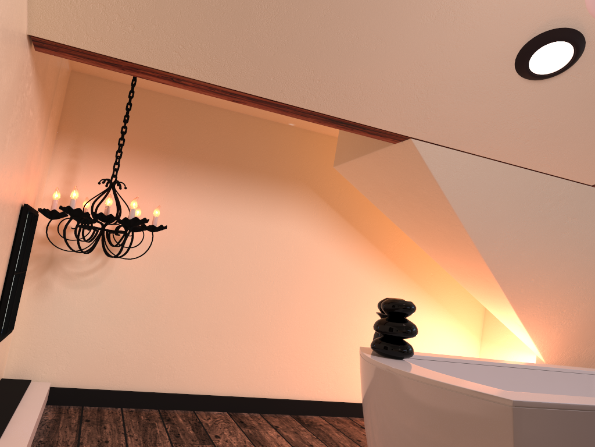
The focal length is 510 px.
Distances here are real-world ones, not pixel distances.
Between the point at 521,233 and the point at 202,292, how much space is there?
1887mm

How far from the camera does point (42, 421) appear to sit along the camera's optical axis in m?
2.62

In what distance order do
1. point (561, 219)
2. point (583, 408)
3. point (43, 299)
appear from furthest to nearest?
point (43, 299) > point (561, 219) > point (583, 408)

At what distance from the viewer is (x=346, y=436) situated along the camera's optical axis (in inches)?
122

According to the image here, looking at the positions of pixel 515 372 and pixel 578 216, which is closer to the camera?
pixel 515 372

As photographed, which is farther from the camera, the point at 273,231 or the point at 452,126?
the point at 273,231

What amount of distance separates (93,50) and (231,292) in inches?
71.9

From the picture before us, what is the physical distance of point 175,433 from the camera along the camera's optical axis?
2.73 m

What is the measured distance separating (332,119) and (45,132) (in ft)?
4.80

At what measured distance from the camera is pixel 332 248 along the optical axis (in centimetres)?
356

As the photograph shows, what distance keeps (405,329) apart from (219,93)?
114 cm

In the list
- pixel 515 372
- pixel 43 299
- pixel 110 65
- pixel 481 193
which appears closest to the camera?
pixel 110 65

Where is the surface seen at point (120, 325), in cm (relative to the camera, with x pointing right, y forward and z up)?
(-105, 306, -48)

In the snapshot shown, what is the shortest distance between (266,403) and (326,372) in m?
0.46

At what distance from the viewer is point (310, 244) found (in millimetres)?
3505

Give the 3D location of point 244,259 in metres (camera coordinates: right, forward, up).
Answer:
(-0.34, 3.34, -0.10)

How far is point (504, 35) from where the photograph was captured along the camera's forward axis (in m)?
1.84

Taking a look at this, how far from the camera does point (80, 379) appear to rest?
299cm

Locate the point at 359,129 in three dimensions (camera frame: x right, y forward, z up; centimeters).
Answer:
(27, 222, 49)

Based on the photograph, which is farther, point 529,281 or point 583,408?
point 529,281

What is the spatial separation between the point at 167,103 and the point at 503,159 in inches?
79.1

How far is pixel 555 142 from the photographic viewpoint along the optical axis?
232 cm

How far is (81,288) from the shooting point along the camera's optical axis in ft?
9.79
